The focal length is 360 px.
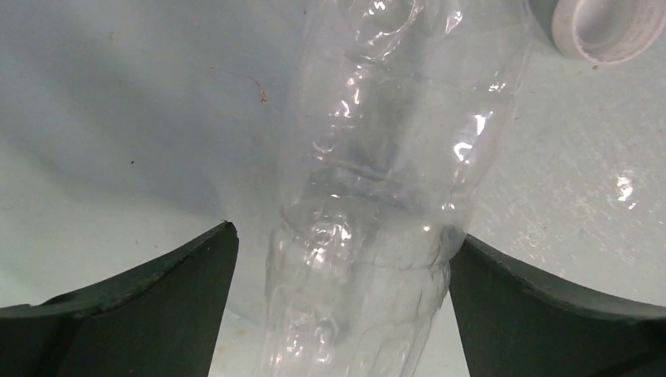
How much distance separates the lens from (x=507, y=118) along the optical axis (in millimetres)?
140

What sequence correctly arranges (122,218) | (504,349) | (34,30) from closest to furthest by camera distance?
(504,349) < (34,30) < (122,218)

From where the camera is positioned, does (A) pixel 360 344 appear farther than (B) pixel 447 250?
Yes

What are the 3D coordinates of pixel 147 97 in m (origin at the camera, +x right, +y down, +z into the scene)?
(-0.073, -0.035, 0.141)

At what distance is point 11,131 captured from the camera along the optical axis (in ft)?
0.483

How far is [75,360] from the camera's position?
0.204 ft

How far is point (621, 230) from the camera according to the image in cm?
15.7

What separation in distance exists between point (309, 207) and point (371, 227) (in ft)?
0.093

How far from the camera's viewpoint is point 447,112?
13.8 centimetres

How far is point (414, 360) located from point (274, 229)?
0.345 feet

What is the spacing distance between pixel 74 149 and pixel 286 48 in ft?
0.323

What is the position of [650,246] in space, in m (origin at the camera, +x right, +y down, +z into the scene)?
(0.148, 0.027, 0.160)

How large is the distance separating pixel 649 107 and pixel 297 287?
0.541ft

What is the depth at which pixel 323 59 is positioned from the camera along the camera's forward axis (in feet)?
0.438

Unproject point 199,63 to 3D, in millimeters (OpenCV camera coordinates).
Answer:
(-50, -47, 135)

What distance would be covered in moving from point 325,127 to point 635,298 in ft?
0.575

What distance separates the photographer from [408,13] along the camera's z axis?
0.412ft

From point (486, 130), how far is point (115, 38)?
0.146 metres

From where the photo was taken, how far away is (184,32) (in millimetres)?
131

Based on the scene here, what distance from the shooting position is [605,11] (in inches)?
4.86

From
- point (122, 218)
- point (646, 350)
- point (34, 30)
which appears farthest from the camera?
point (122, 218)

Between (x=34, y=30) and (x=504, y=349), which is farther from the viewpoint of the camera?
(x=34, y=30)

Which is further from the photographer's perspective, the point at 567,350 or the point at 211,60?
the point at 211,60
